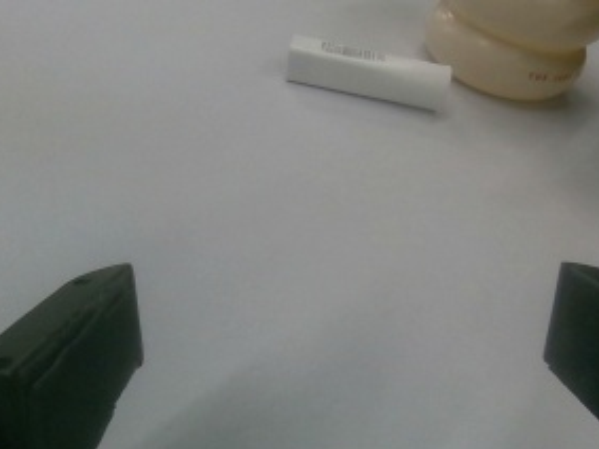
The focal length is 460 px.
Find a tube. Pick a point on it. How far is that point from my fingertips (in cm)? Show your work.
Where the fingertips would meet: at (338, 284), depth ~ 11.4 cm
Tube: at (369, 70), depth ~ 24.6 cm
Forward = object depth - fingertip depth = 24.6 - 11.4 = 13.2 cm
Right of the fingertips ~ 2.8 cm
Down from the fingertips ~ -10.6 cm
Straight-line distance = sqrt(forward**2 + right**2 + down**2) = sqrt(13.2**2 + 2.8**2 + (-10.6)**2) = 17.2 cm
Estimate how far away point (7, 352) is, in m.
0.061
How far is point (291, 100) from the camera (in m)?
0.245
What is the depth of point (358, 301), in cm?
16.5
